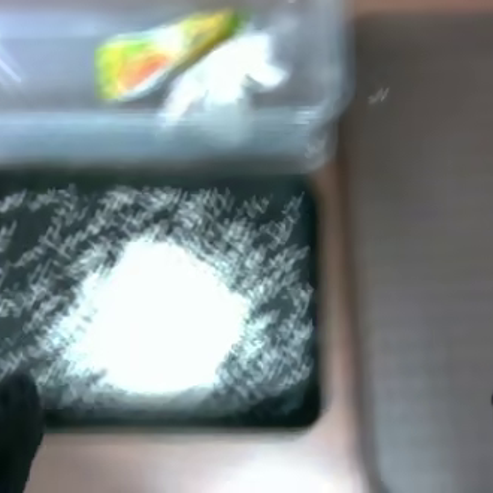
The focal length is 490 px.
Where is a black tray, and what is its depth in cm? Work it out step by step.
Location: (203, 238)
Opposite edges: (128, 426), (137, 173)
Size in the image = sqrt((137 - 128)^2 + (426 - 173)^2) = 253 px
Physical size: about 19.4 cm
Distance from the camera = focal length * physical size / size in the image = 490 * 19.4 / 253 = 37.6 cm
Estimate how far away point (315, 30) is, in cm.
35.8
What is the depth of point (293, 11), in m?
0.379
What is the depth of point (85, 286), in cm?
37.9
